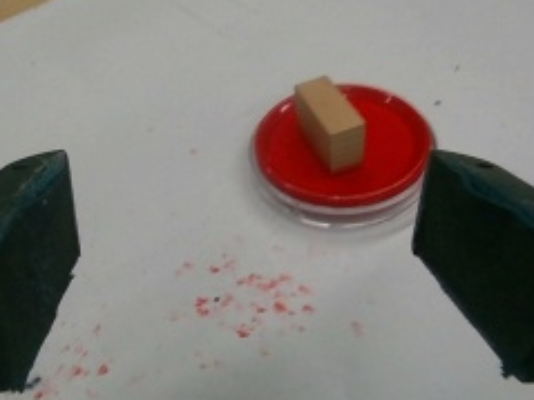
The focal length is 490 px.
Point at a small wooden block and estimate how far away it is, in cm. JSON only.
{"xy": [331, 119], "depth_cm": 18.8}
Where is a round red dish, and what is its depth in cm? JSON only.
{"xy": [374, 184], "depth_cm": 19.4}
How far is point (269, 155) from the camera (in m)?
0.215
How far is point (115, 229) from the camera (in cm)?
22.1
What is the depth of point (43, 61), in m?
0.330
